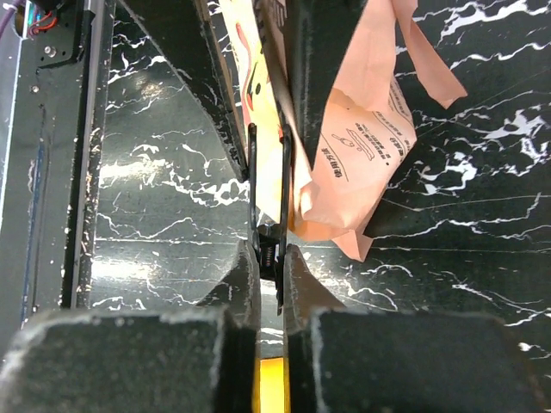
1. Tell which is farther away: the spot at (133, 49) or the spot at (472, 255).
spot at (133, 49)
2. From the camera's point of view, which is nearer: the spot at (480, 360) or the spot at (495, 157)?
spot at (480, 360)
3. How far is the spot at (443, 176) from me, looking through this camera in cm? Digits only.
27.3
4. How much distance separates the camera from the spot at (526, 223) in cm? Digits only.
24.9
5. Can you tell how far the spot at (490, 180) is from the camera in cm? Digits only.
26.1
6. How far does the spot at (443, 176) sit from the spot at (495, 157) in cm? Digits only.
4.0
